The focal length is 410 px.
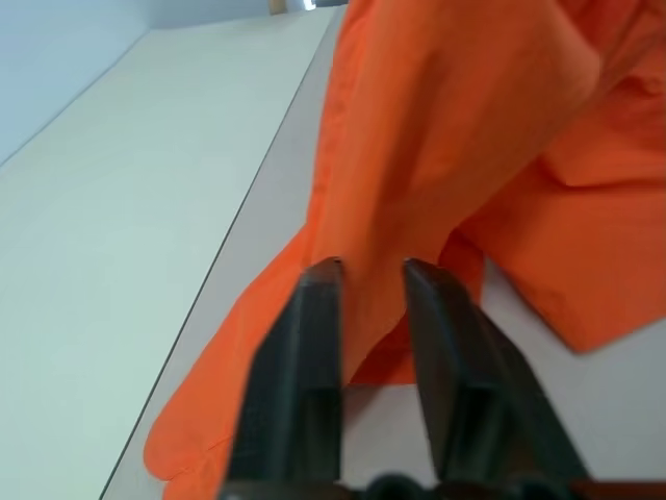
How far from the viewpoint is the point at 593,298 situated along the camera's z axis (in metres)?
0.235

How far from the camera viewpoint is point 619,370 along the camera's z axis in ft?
0.724

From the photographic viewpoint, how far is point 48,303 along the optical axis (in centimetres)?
36.7

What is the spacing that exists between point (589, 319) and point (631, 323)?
2.2 cm

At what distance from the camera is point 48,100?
61.0cm

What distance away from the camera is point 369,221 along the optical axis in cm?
10.2

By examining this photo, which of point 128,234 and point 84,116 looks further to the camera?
point 84,116

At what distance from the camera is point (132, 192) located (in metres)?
0.459

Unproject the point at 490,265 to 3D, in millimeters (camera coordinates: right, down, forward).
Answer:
(106, 9, 275)

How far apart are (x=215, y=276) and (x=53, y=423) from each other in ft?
0.499

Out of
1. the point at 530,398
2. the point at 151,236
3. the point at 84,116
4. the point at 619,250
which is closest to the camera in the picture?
the point at 530,398

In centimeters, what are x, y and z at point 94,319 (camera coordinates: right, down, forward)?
(-20.0, 5.7, 34.1)

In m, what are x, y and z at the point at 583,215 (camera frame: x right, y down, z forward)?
(0.155, -0.022, 0.251)

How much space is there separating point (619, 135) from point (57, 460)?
1.351ft

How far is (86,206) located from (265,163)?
21.2cm

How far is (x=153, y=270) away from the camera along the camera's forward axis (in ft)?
1.201

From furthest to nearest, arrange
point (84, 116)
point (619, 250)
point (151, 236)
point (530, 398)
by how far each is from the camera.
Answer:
point (84, 116) → point (151, 236) → point (619, 250) → point (530, 398)

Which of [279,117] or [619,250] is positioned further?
[279,117]

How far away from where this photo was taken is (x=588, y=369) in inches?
8.85

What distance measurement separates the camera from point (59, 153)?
1.864 feet

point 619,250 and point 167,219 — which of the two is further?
point 167,219

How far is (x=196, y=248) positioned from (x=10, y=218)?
280 millimetres

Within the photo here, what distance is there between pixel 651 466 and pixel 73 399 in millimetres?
352
